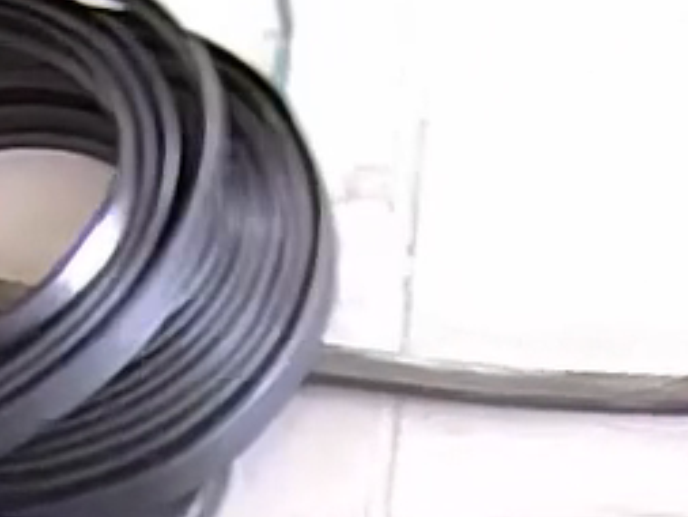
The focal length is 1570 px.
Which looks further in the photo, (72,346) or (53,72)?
(53,72)

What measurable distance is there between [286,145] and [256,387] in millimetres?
198

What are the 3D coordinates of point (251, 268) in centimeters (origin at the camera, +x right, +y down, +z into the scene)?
(-6.1, 0.6, 102.6)

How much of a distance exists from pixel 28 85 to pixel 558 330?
42.0 centimetres

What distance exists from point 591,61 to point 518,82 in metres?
0.065

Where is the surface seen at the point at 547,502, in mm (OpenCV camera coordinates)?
(129, 154, 1003)

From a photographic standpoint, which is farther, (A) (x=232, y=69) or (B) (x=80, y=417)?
(A) (x=232, y=69)

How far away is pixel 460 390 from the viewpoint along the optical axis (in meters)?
1.043

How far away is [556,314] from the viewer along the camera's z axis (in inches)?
42.71

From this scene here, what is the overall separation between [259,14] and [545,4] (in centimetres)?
22.5

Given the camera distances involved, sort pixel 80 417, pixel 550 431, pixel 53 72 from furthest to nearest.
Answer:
pixel 53 72 → pixel 550 431 → pixel 80 417

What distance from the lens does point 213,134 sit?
106.2 centimetres

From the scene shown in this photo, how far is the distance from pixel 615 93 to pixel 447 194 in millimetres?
167

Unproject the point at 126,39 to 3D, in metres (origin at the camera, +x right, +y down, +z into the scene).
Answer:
(-0.152, -0.153, 1.095)

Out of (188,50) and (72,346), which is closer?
(72,346)

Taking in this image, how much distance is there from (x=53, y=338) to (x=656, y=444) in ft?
1.292

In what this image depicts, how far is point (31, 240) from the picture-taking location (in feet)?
3.881

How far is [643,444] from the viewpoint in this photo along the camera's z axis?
1029 mm

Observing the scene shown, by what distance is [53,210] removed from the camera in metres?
1.219

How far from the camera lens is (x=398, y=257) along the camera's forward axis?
42.74 inches

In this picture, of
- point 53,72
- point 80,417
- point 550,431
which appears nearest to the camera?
point 80,417

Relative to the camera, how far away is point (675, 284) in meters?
1.119

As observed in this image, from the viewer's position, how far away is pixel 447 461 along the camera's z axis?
39.77 inches
